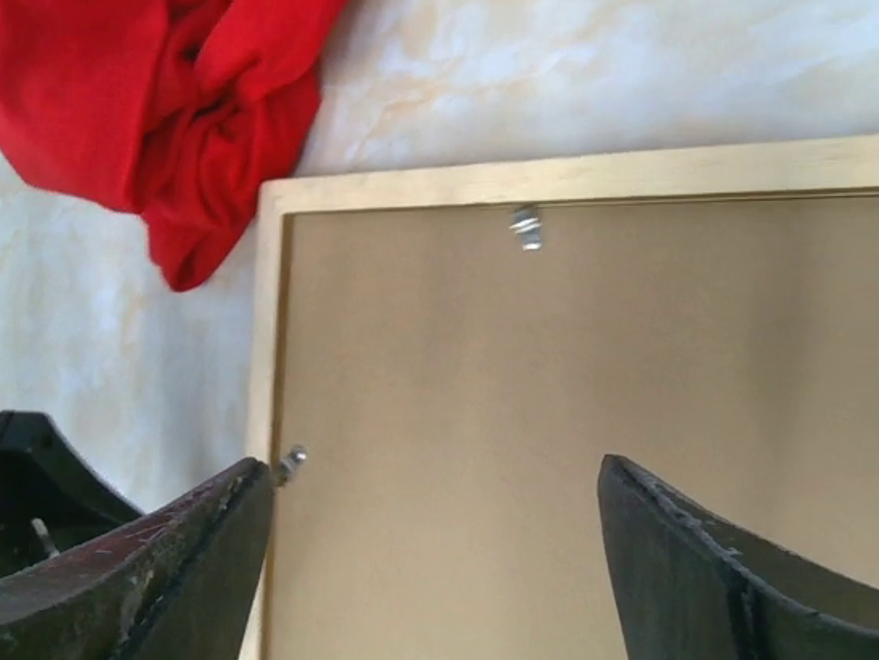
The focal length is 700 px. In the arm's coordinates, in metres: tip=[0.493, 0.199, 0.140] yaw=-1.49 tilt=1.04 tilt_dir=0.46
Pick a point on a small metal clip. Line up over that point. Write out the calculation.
Small metal clip: pixel (525, 225)
Spot straight below the gripper: (613, 448)
Gap right in the picture ≈ -0.030 m
Gap up in the picture ≈ 0.083 m
Picture right, in the arm's axes = (cos(yaw), sin(yaw)) = (cos(-1.49), sin(-1.49)) = (0.081, -0.997)
Picture up, in the arm's axes = (-sin(yaw), cos(yaw)) = (0.997, 0.081)
Move = gap right * picture right + gap up * picture up = -0.030 * (0.081, -0.997) + 0.083 * (0.997, 0.081) = (0.080, 0.037) m
New position = tip + move = (0.493, 0.199) + (0.080, 0.037) = (0.573, 0.236) m
Length of the move = sqrt(0.080^2 + 0.037^2) = 0.088 m
Lined up before moving (within 0.02 m)? 0.088 >= 0.02, so no
